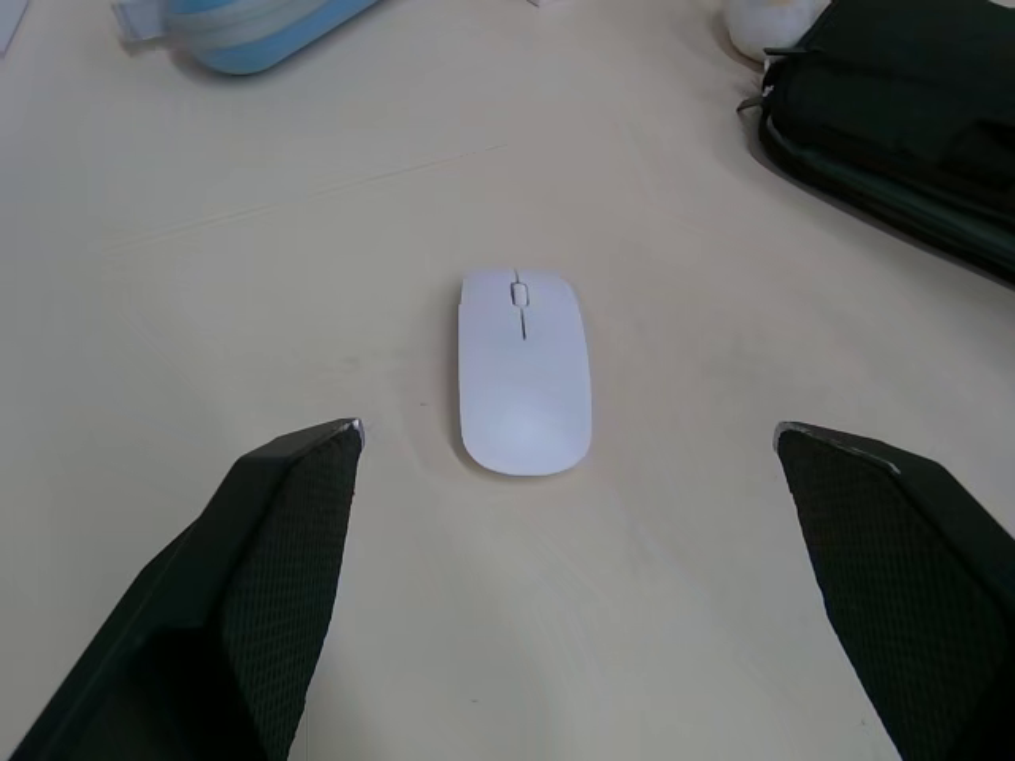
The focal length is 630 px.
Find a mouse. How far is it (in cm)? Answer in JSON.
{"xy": [524, 352], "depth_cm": 27.6}
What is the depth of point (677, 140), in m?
0.41
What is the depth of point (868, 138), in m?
0.37
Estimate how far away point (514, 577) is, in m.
0.23
